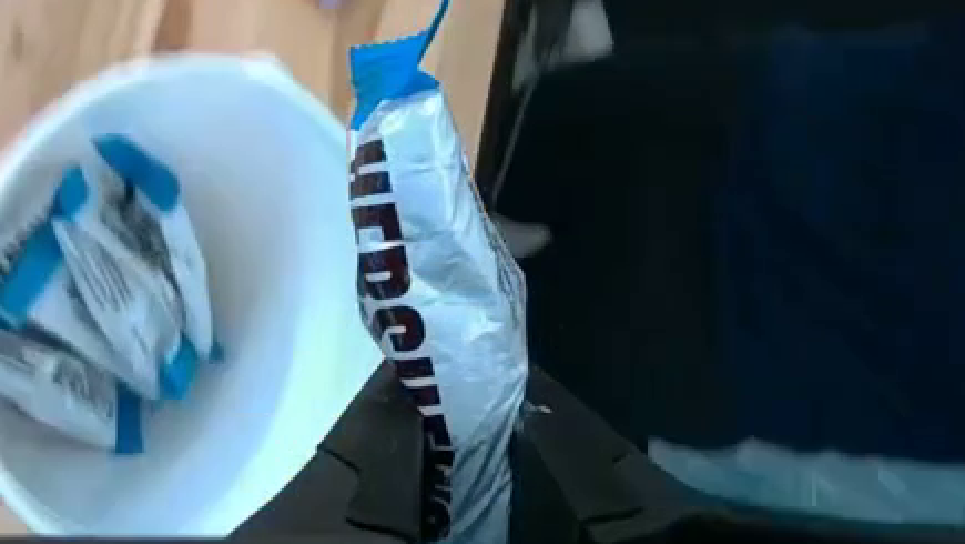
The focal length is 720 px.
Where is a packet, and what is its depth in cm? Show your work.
Position in the image: (438, 274)
Edges: (383, 346), (522, 316)
Apparent size = √((522 − 383)² + (346 − 316)²) = 142 px
True size ≈ 1.7 cm
Depth = focal length × true size ÷ apparent size = 720 × 1.7 ÷ 142 = 8.6 cm
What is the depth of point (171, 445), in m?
0.259
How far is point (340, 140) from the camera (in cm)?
23.8
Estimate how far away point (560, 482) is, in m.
0.069
